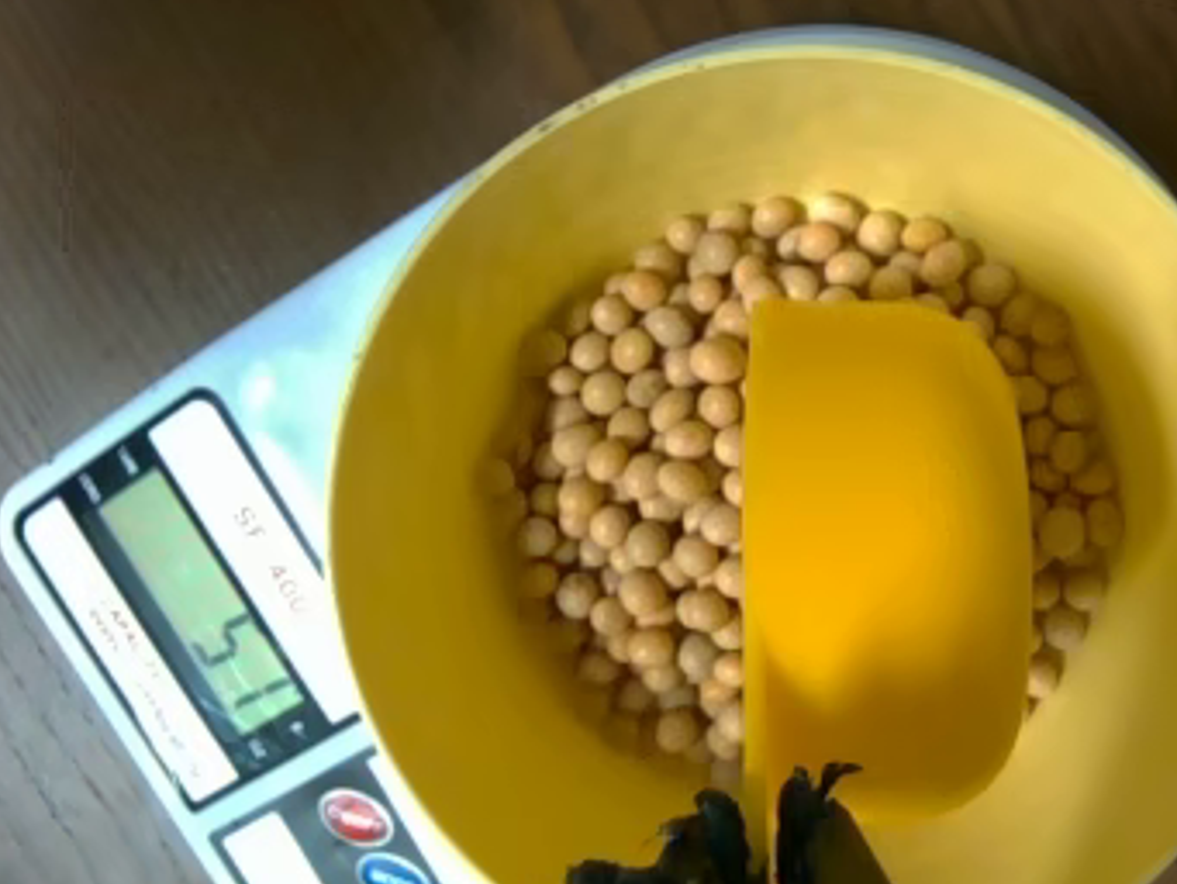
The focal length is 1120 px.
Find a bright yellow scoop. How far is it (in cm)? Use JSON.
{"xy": [888, 505], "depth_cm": 11.1}
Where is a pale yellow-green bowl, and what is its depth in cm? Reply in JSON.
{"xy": [812, 115], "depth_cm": 13.9}
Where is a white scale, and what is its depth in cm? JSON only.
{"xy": [160, 533], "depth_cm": 21.1}
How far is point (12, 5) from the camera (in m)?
0.218
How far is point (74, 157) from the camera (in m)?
0.221
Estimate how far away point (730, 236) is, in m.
0.163
